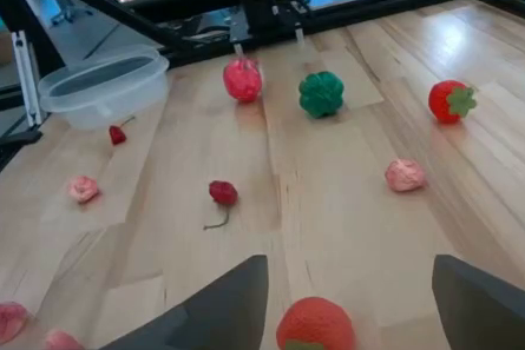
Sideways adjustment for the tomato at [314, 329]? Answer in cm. Around 1.3 cm left.
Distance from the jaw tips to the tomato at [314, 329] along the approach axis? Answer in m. Still 0.058 m.
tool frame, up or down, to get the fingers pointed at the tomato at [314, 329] Move down.
